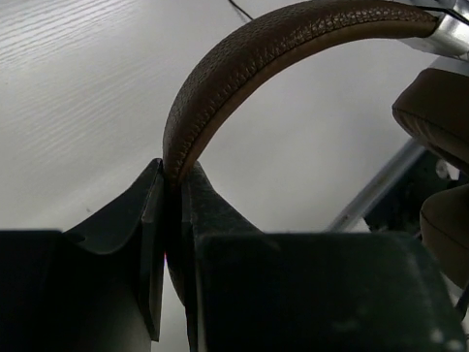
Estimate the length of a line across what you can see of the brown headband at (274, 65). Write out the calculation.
Actual span ~ 8.0 cm
Edges: (164, 131), (385, 1)
Span in pixels = sqrt((385 - 164)**2 + (131 - 1)**2) = 256 px
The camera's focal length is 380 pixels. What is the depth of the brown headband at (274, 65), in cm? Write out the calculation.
Depth = focal length * actual span / span in pixels = 380 * 8.0 / 256 = 11.9 cm
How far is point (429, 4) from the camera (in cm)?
12.1
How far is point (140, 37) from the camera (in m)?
0.37
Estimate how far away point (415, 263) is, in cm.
3.3
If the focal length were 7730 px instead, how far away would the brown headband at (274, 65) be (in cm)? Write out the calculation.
Depth = focal length * actual span / span in pixels = 7730 * 8.0 / 256 = 241.6 cm
